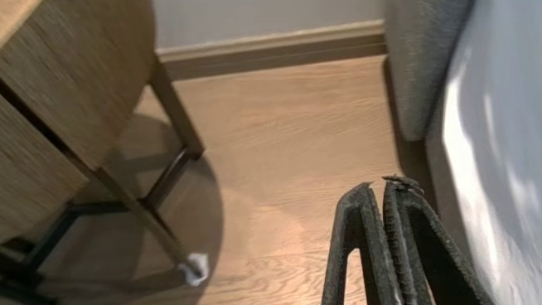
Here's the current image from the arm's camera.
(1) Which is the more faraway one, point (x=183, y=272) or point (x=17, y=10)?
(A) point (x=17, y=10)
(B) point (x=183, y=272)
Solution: (B) point (x=183, y=272)
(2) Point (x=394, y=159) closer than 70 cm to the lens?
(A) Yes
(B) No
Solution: (B) No
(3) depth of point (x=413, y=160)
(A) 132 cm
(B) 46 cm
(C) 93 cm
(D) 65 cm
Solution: (C) 93 cm
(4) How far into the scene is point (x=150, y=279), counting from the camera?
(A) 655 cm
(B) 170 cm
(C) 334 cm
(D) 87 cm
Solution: (D) 87 cm
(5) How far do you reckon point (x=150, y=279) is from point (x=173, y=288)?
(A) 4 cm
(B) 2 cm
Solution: (A) 4 cm
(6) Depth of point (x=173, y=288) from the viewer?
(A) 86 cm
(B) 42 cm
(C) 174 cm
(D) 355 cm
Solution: (A) 86 cm
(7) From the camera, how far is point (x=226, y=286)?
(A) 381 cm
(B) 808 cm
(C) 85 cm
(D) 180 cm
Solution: (C) 85 cm
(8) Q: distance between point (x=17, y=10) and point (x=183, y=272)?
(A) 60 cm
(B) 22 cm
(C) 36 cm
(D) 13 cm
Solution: (A) 60 cm
